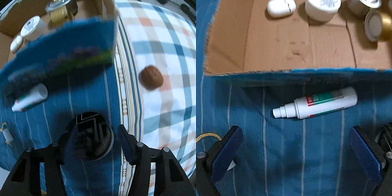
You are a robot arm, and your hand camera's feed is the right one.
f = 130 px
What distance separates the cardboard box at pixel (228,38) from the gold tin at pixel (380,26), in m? Around 0.237 m
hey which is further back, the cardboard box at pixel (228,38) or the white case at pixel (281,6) The white case
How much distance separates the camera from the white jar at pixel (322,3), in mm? Around 199 mm
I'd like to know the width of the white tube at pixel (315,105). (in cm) Around 2.9 cm
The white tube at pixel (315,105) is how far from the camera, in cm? Around 18.9 cm
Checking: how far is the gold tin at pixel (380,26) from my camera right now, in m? Around 0.174 m
